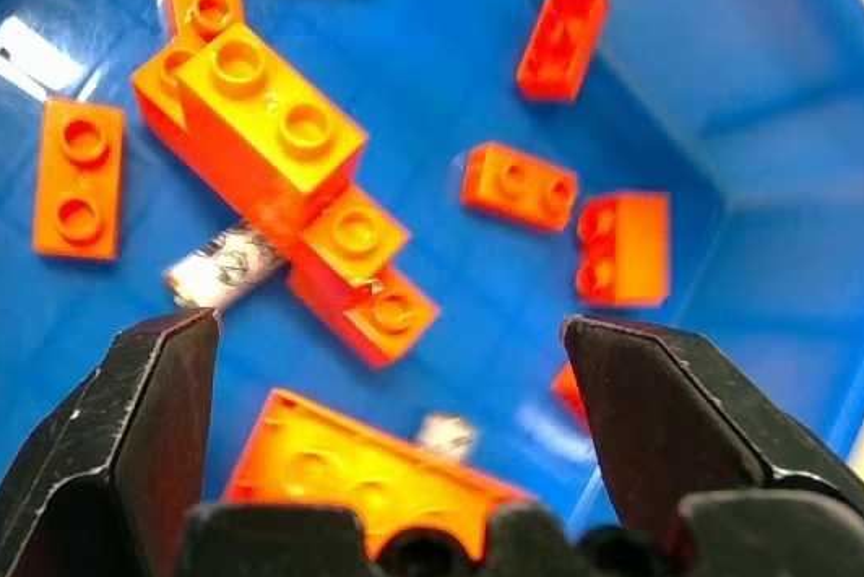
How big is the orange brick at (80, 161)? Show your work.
Physical size ≈ 3.3 cm
Opposite edges: (74, 256), (85, 104)
Apparent size = √((85 - 74)² + (256 - 104)²) = 152 px
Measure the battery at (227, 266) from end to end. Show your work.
Physical size ≈ 2.5 cm
Opposite edges: (176, 302), (266, 241)
Apparent size = √((266 - 176)² + (302 - 241)²) = 109 px
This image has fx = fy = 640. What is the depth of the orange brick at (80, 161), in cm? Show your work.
Distance = focal length × physical size / apparent size = 640 × 3.3 / 152 = 13.9 cm
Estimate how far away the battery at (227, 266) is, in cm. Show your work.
Distance = focal length × physical size / apparent size = 640 × 2.5 / 109 = 14.7 cm
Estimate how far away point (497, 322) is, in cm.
18.8
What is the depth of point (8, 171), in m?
0.135
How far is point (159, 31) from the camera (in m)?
0.151
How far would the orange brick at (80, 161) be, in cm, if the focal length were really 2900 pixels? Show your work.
Distance = focal length × physical size / apparent size = 2900 × 3.3 / 152 = 63.0 cm
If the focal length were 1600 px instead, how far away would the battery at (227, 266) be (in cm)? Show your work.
Distance = focal length × physical size / apparent size = 1600 × 2.5 / 109 = 36.7 cm
